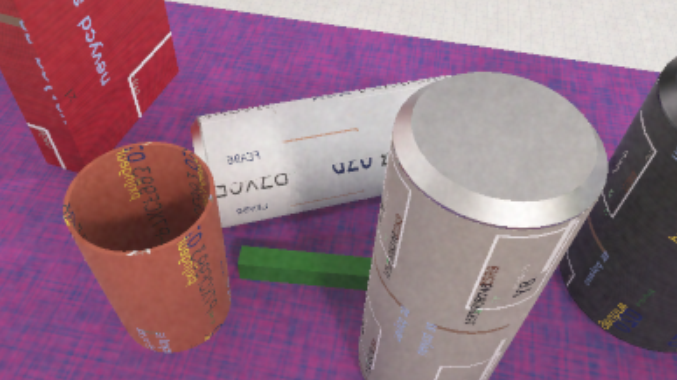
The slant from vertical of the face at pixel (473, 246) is 0°.
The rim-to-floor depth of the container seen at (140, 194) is 7 cm.
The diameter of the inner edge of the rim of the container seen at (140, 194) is 5 cm.
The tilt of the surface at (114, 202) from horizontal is 89°.
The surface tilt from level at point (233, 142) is 18°.
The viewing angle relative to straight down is 40°.
